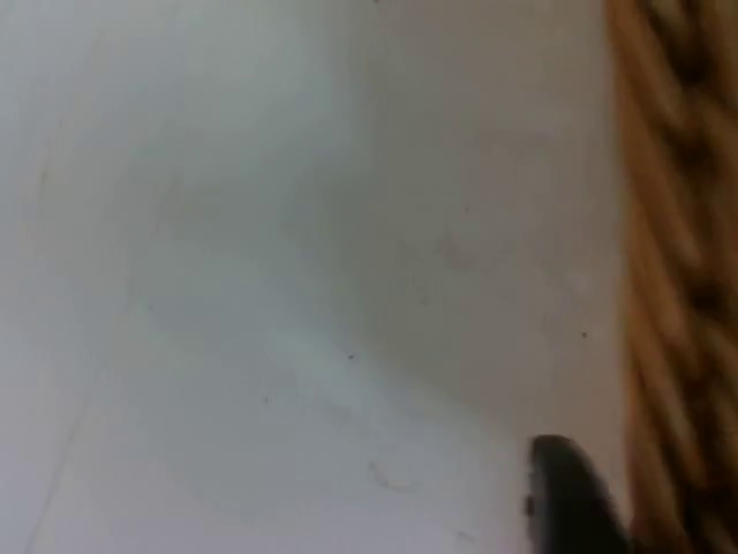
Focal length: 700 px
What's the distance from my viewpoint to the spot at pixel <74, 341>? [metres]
0.159

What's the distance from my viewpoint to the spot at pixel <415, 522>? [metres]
0.159

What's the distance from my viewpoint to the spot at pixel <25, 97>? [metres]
0.157

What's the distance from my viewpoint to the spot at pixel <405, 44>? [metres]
0.155

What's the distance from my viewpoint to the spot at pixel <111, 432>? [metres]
0.159

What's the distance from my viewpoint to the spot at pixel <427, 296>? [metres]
0.157

